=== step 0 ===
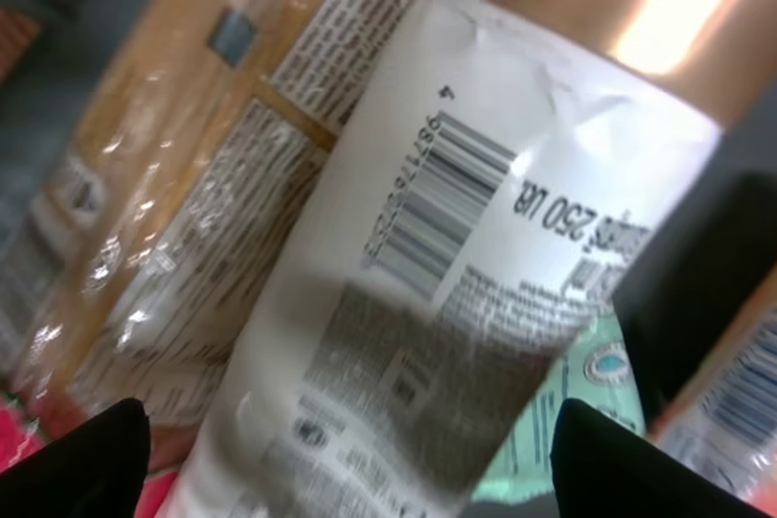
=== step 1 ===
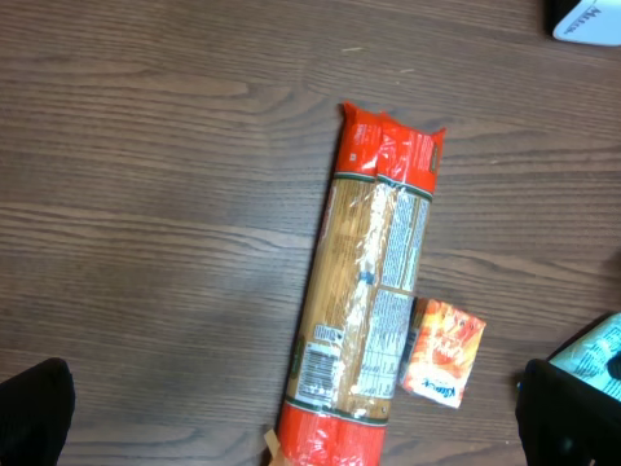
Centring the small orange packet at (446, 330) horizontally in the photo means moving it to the left.
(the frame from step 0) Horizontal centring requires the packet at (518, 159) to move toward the left.
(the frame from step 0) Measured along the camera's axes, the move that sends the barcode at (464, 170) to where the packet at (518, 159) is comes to 7 millimeters right, 1 millimeter up and 3 millimeters back.
